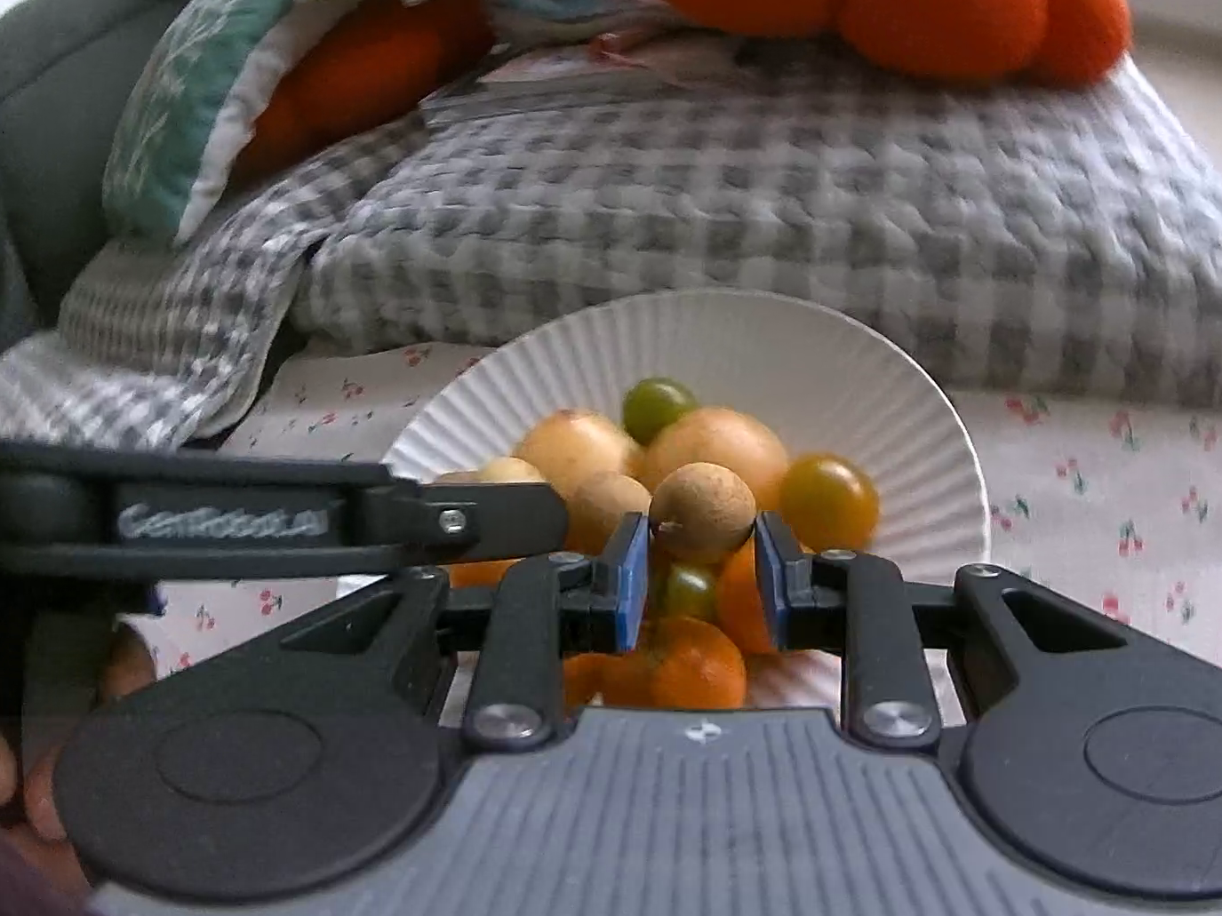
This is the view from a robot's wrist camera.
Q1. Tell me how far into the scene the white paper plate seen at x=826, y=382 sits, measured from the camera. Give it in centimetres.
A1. Depth: 23.4 cm.

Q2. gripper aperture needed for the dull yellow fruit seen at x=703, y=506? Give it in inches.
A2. Probably around 0.8 in.

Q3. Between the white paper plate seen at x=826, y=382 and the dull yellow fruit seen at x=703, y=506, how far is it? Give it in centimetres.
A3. roughly 11.0 cm

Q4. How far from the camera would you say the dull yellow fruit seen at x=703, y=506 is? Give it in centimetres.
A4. Roughly 13.6 cm.

